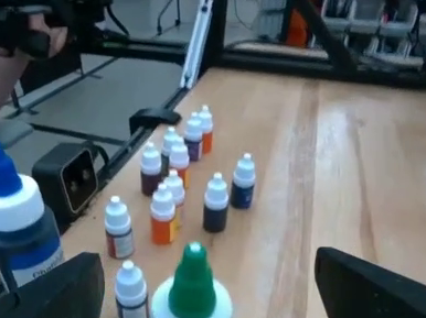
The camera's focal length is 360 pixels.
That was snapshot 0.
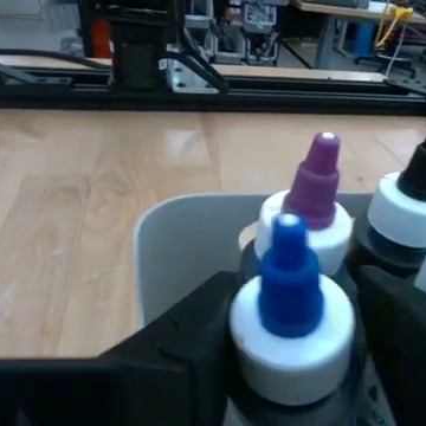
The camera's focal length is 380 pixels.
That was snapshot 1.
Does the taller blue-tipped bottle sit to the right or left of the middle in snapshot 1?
right
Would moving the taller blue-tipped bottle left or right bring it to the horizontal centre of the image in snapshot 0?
right
